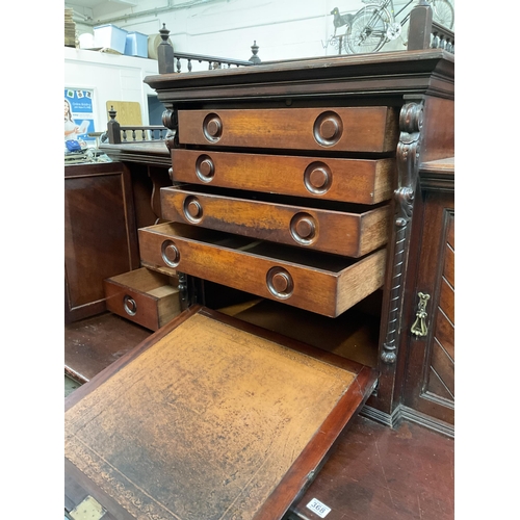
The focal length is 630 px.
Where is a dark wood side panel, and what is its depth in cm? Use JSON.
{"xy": [96, 233], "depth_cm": 174.5}
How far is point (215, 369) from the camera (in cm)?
131.1
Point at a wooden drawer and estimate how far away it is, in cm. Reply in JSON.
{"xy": [263, 266], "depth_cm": 118.7}
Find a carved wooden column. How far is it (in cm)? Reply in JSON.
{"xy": [397, 263], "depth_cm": 118.0}
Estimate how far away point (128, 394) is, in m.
1.278
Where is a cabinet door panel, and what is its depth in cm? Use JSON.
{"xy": [439, 315], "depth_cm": 121.4}
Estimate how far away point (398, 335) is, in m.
1.235
